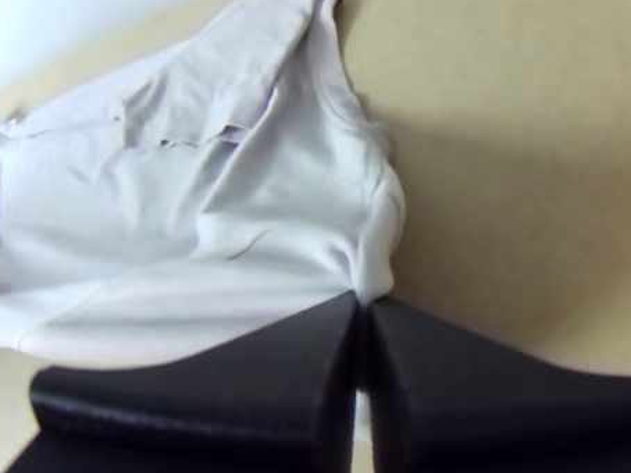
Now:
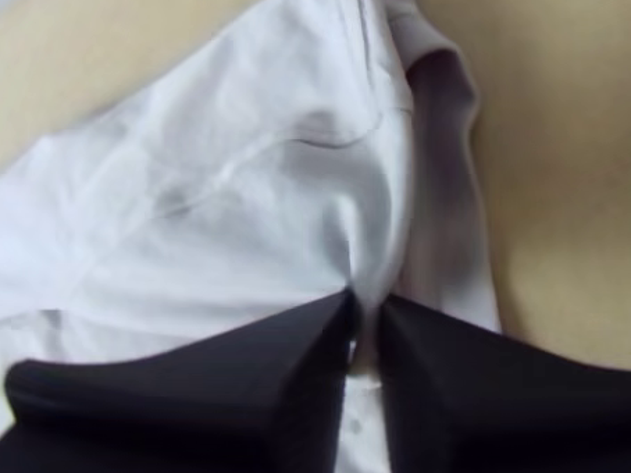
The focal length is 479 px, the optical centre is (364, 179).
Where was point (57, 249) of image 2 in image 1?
[182, 157]
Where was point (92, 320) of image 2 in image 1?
[194, 196]
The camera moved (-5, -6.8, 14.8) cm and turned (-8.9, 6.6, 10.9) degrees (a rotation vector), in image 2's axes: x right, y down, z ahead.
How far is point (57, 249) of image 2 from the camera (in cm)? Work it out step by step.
Same point in image 1: (182, 157)
Lens distortion: too large to triangulate
Depth ~ 17.2 cm
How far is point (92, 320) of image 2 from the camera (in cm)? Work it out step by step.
Same point in image 1: (194, 196)
Lens distortion: too large to triangulate
Depth ~ 16.4 cm
